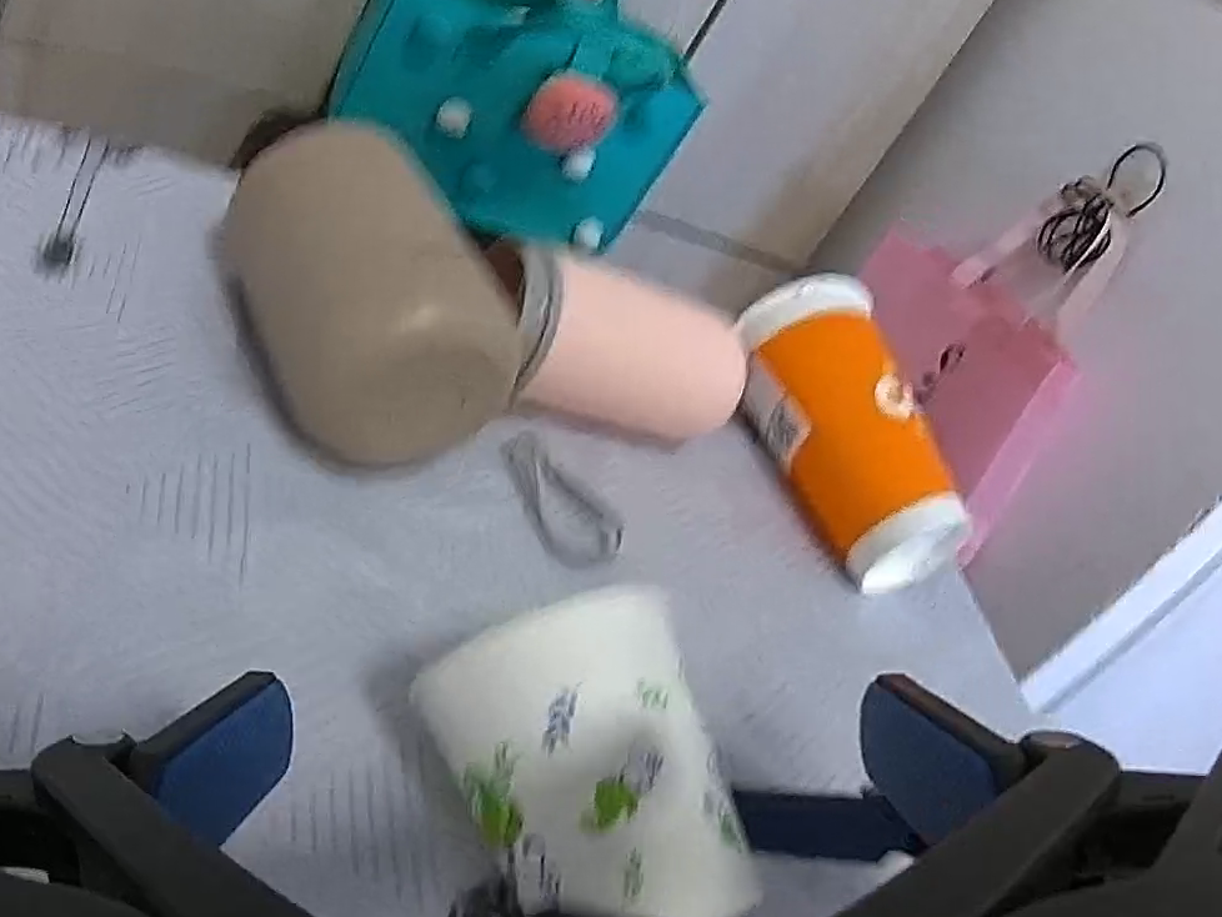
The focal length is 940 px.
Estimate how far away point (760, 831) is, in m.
0.219
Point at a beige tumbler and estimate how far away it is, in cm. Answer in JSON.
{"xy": [385, 327], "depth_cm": 25.3}
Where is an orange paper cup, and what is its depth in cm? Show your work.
Pixel: (830, 407)
Edges: (779, 465), (915, 404)
Size in the image = √((915 - 779)² + (465 - 404)²) = 149 px
Real size ≈ 6.9 cm
Distance = focal length · real size / size in the image = 940 · 6.9 / 149 = 43.5 cm
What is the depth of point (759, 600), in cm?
35.9
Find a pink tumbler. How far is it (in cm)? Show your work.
Pixel: (615, 350)
Edges: (586, 420), (629, 274)
Size in the image = √((629 - 586)² + (420 - 274)²) = 152 px
Real size ≈ 5.9 cm
Distance = focal length · real size / size in the image = 940 · 5.9 / 152 = 36.5 cm
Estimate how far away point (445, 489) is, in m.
0.310
